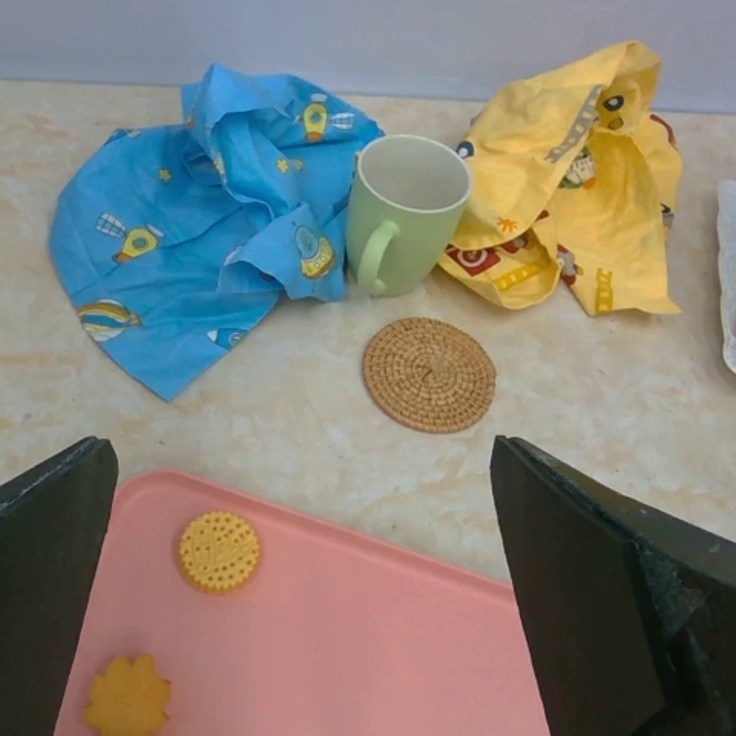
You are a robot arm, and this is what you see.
Q: would 10 in of forward travel leave the gripper short of the blue cloth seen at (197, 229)
Write 1 for yes and 0 for no.
A: 1
Q: Operator question: is the blue cloth to the gripper's left in this view? Write 1 for yes and 0 for no.
A: 1
Q: left/right distance from the fingertips to the pink tray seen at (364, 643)
A: That's 1.4 in right.
Q: so is the round yellow biscuit seen at (220, 537) left of the tool tip or what
Write 1 for yes and 0 for no.
A: 1
